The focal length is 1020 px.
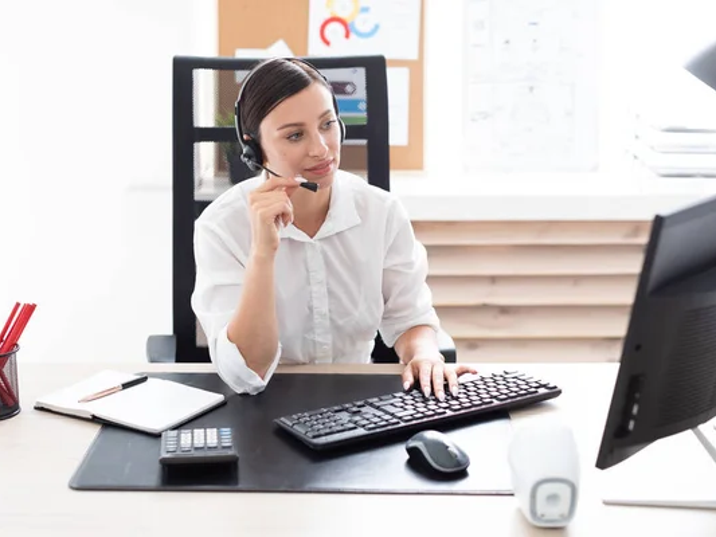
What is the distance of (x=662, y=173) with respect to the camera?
2730 mm

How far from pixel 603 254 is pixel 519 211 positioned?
29cm

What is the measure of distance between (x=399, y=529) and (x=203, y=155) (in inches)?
39.3

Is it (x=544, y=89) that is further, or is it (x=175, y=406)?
(x=544, y=89)

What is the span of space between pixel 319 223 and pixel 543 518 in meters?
0.83

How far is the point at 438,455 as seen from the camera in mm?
1239

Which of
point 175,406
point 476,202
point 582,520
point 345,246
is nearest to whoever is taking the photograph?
point 582,520

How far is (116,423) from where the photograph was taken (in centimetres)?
139

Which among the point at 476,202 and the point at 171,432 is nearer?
the point at 171,432

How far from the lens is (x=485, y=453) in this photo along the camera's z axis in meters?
1.30

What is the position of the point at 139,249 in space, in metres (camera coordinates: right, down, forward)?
(-0.62, -0.05, 2.86)

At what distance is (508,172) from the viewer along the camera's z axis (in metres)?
3.00

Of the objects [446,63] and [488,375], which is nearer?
[488,375]

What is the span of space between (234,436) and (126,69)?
1681 millimetres

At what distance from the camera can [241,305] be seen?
5.21ft

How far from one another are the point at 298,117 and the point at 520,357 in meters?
1.38

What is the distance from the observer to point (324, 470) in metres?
1.24

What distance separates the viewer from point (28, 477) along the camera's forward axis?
1234mm

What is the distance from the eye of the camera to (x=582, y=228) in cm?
272

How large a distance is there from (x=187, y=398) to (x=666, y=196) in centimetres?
162

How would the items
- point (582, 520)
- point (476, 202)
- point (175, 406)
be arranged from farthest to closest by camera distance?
1. point (476, 202)
2. point (175, 406)
3. point (582, 520)

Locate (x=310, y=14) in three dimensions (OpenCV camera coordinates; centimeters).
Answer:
(-13, -71, 283)

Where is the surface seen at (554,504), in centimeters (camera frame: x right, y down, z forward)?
(21, 26, 110)
